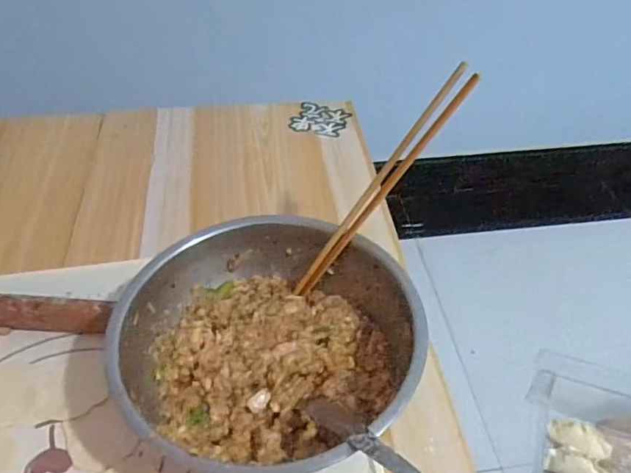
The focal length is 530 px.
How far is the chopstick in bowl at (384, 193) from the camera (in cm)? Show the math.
Edge pixels: (477, 73), (299, 295)
Actual span ≈ 23.6 cm
Apparent span = √((477 - 299)² + (295 - 73)²) = 285 px
Depth = focal length · actual span / apparent span = 530 · 23.6 / 285 = 43.9 cm
